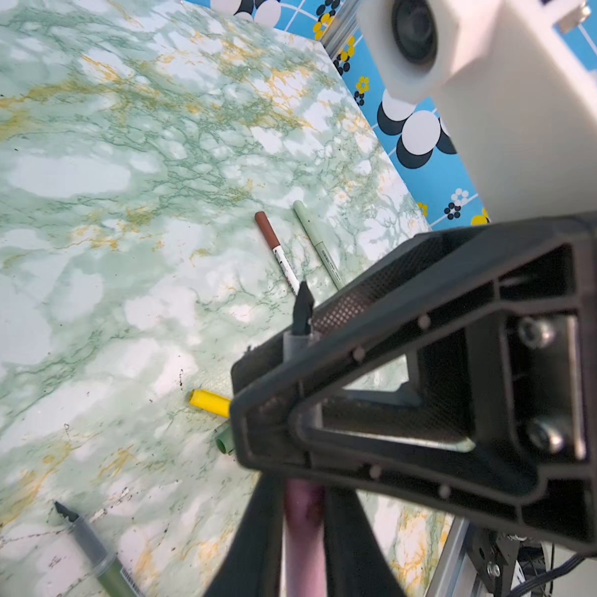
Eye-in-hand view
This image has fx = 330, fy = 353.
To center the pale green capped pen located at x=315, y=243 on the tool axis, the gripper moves 21 millimeters to the right and 61 millimeters down.
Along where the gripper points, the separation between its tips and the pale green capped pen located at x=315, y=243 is 322 millimeters.
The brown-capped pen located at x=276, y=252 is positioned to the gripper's left.
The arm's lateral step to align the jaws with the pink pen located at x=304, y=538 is 1 millimeter to the right.
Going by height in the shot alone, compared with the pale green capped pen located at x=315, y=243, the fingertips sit lower.
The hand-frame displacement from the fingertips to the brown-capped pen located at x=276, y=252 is 23 millimeters to the left, 53 millimeters down and 275 millimeters forward.
